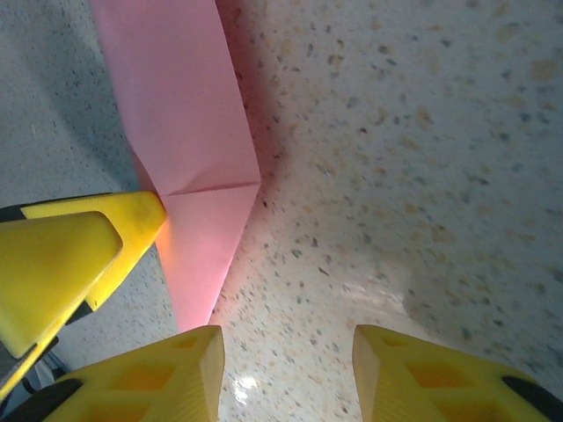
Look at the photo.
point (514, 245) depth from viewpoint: 7.7 centimeters
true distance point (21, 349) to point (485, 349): 11.8 centimeters
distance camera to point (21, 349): 8.7 centimeters
